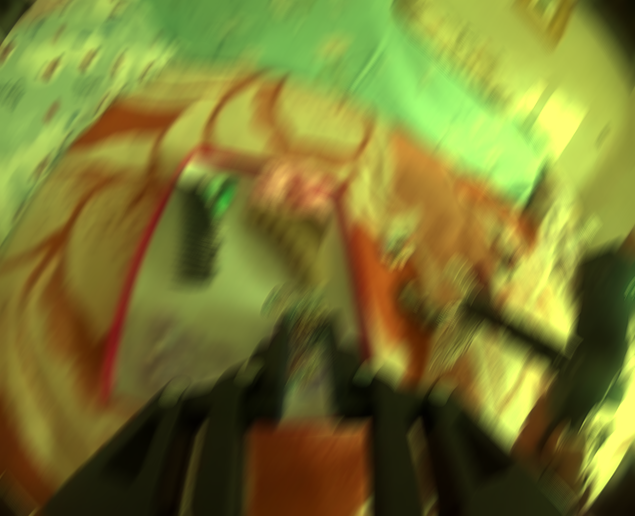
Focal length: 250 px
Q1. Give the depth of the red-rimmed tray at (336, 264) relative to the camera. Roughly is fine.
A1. It's 279 millimeters away.

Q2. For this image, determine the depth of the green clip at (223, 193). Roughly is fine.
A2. Close to 263 millimeters.

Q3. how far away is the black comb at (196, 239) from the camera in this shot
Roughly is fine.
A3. 203 millimeters or so.

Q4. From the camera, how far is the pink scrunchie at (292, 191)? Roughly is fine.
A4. Somewhere near 282 millimeters.

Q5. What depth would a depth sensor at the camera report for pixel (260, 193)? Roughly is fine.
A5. Close to 270 millimeters.

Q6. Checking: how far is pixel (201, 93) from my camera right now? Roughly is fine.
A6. It's 345 millimeters away.

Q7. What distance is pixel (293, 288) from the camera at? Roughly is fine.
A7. I'd say 243 millimeters.

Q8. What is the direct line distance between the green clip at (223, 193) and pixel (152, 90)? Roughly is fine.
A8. Around 320 millimeters, point to point.

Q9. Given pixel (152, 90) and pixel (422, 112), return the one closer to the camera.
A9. Pixel (152, 90), it seems.

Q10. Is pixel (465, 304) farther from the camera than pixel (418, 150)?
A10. no

